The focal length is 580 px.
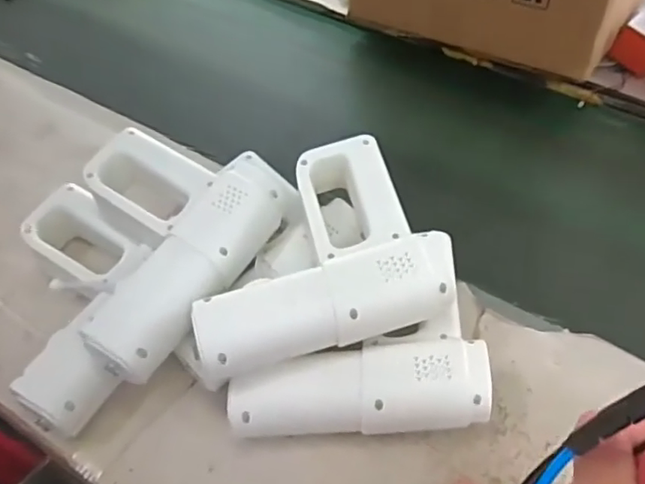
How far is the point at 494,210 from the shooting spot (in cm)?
86.4

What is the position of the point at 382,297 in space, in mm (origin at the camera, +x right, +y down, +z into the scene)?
(47, 43, 457)

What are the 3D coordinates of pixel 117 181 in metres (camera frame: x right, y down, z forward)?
(-0.204, -0.060, 0.590)

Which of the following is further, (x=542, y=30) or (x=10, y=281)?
(x=542, y=30)

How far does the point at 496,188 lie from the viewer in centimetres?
86.0

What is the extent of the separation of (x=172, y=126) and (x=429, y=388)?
50.4 cm

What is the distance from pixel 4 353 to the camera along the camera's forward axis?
55.7 centimetres

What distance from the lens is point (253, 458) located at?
48.2cm

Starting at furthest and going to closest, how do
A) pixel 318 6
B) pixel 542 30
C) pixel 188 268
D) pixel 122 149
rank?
1. pixel 318 6
2. pixel 542 30
3. pixel 122 149
4. pixel 188 268

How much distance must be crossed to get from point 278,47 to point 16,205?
0.444m

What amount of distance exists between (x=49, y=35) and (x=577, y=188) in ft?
2.835

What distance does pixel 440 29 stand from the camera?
2.712 feet

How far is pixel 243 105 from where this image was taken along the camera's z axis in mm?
831

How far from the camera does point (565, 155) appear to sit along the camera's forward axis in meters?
0.834

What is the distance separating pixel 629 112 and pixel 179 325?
2.243 feet

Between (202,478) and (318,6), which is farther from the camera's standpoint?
(318,6)

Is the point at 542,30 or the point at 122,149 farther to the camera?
the point at 542,30

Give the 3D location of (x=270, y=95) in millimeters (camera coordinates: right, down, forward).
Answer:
(-75, -212, 851)

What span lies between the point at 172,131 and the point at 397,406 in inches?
19.16

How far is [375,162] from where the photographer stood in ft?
1.772

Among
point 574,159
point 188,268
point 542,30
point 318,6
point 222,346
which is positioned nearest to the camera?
point 222,346

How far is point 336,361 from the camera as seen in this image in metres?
0.465

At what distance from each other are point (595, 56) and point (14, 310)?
737 mm
